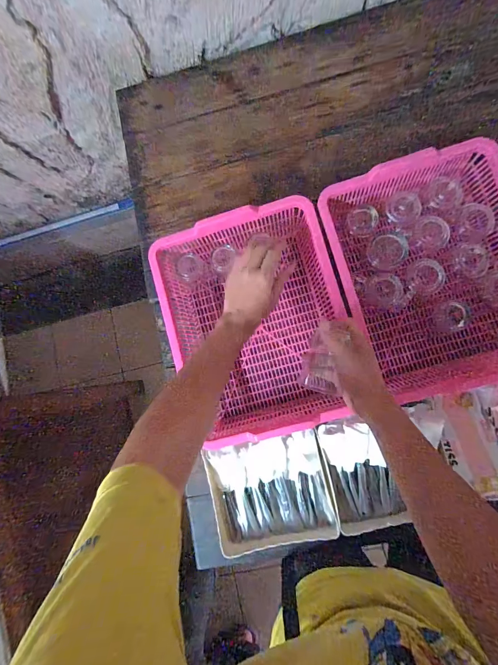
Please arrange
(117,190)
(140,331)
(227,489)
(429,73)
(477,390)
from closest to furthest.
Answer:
(477,390)
(227,489)
(429,73)
(117,190)
(140,331)

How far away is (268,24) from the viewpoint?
0.76 metres

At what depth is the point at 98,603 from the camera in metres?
0.23

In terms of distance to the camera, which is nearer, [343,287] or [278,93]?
[343,287]

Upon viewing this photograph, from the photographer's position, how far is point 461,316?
21.12 inches

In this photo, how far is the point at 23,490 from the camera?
705mm

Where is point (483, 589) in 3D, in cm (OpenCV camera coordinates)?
(23.1, 25.3, 31.7)

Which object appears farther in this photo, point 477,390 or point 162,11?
point 162,11

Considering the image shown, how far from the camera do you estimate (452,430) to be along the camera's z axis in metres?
0.55

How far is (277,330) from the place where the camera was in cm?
64.4

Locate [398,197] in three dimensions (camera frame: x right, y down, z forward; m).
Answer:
(0.259, -0.235, 0.558)

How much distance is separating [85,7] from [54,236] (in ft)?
3.00

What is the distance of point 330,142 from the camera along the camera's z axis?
70.6 centimetres

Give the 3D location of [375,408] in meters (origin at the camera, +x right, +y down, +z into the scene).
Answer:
(0.172, 0.103, 0.436)

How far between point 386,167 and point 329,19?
501 mm

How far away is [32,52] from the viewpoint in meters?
0.71

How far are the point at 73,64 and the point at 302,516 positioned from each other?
3.651 ft

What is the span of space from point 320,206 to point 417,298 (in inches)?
9.08

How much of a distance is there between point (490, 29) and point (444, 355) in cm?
67.2

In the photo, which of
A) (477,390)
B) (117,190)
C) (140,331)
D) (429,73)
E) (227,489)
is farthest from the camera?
(140,331)

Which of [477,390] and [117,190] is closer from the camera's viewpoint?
[477,390]

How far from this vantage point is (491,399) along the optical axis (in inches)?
20.65

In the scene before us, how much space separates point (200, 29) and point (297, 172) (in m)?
0.40
